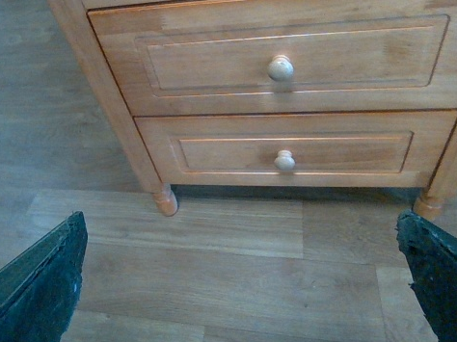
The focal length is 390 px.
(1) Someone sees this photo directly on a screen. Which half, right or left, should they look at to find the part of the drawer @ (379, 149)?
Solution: Right
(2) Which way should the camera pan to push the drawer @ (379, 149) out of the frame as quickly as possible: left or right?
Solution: Left
